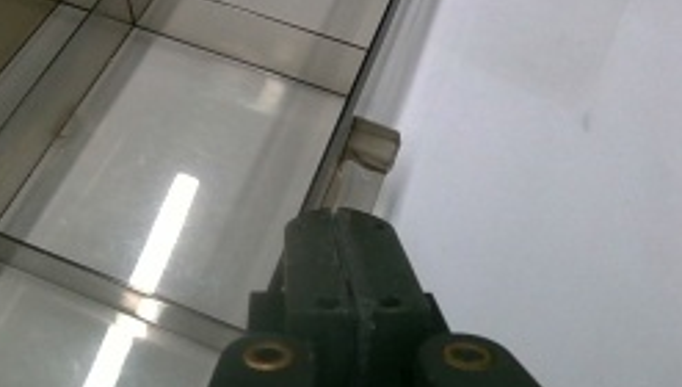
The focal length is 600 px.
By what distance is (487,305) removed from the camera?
0.132 meters

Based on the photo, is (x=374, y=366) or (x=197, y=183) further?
(x=197, y=183)

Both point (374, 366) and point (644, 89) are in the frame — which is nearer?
point (374, 366)

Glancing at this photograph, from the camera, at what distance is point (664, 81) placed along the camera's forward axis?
0.173 metres

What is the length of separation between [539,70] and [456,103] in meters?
0.027

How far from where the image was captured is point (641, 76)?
0.172 m

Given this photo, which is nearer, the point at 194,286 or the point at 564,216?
the point at 194,286

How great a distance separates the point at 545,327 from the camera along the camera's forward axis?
0.429 ft

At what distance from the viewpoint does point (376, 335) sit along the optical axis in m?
0.067

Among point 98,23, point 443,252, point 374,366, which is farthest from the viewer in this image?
point 98,23

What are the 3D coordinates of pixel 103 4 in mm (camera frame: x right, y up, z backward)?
(-66, 52, -162)

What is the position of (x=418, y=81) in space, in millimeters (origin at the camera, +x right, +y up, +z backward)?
(20, 29, -162)

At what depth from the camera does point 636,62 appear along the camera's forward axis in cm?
17.5

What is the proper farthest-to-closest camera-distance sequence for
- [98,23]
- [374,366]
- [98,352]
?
[98,23] → [98,352] → [374,366]

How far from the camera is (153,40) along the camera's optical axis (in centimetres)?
15.8

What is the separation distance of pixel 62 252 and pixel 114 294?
0.016m

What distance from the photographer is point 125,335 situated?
11.7 centimetres

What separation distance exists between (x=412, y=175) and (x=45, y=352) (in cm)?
9.0

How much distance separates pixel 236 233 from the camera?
5.21 inches

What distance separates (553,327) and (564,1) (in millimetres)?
102

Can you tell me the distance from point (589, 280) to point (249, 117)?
8.7cm

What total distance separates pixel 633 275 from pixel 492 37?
0.074 m

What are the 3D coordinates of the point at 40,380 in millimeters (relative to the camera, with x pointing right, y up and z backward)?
(-59, -37, -110)
